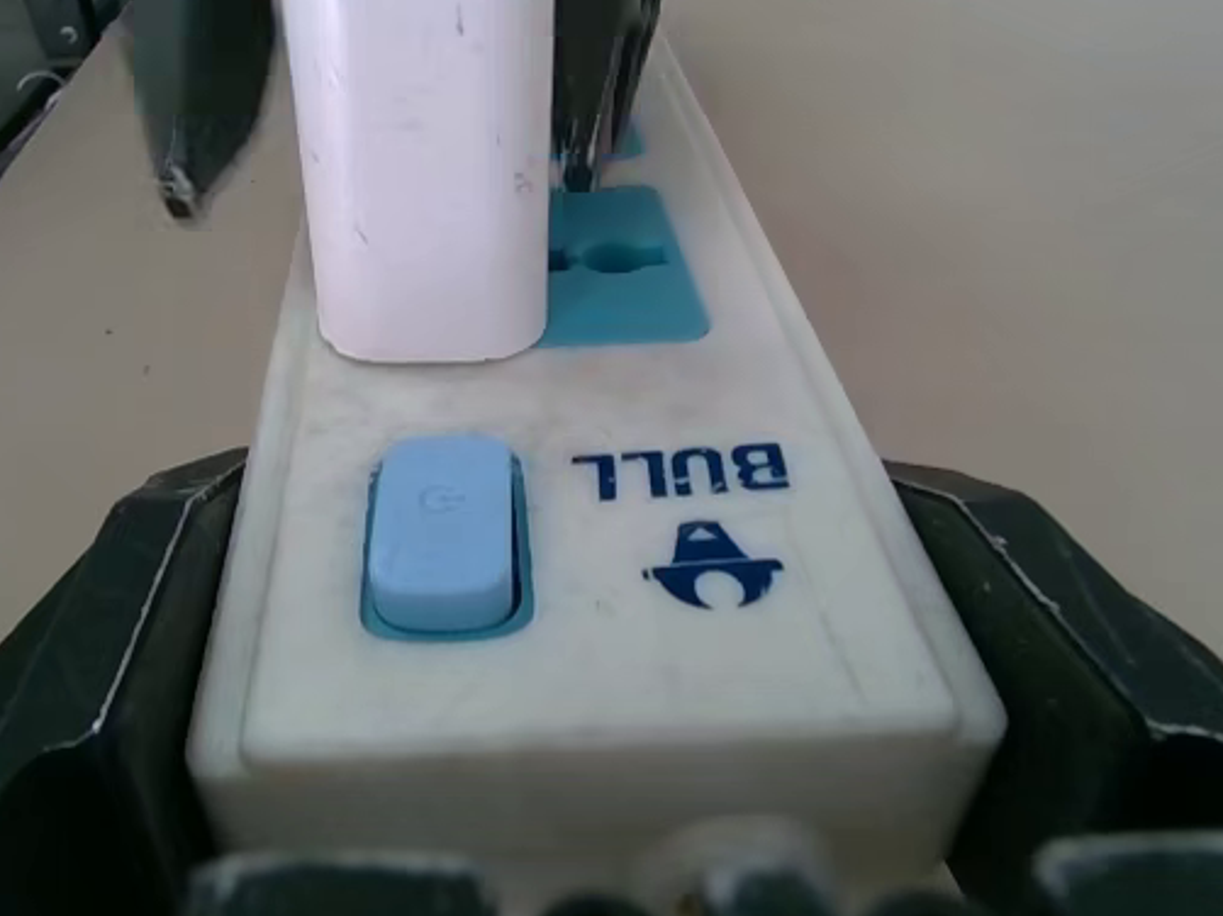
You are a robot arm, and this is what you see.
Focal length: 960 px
Do you know how wide the blue switch is (centimetres)? No need to be exact. Number only. 1
what is distance of the blue switch to the camera
I need it in centimetres. No need to be exact. Number only. 7
